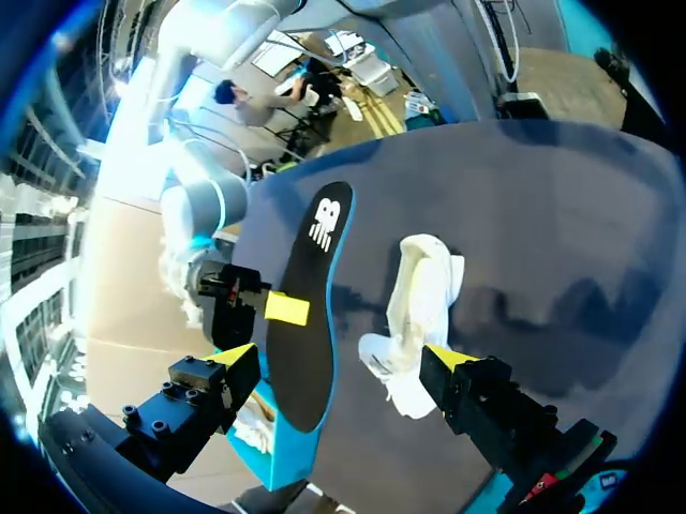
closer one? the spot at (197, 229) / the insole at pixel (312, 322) The insole at pixel (312, 322) is nearer.
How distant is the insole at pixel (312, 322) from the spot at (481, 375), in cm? They're about 15 centimeters apart.
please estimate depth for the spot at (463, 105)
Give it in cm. Its depth is about 56 centimeters.
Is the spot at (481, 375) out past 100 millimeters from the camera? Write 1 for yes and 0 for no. 0
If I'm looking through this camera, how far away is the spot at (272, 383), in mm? That's 212 millimeters.
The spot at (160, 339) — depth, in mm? I'd estimate 1757 millimeters.
